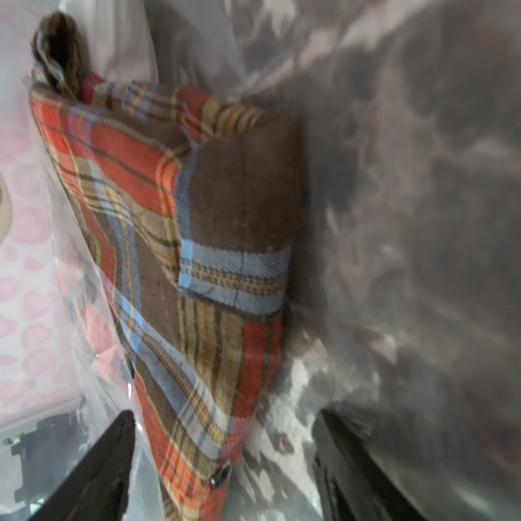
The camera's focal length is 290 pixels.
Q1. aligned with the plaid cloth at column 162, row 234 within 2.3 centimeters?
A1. Nope.

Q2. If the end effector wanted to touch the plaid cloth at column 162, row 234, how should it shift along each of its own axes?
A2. Left: 2.2 centimeters / up: 5.1 centimeters / forward: 2.9 centimeters.

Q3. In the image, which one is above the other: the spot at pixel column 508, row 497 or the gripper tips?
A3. The gripper tips.

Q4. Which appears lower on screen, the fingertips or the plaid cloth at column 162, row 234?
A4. The fingertips.

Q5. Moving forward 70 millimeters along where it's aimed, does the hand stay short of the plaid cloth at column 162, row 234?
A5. Nope.

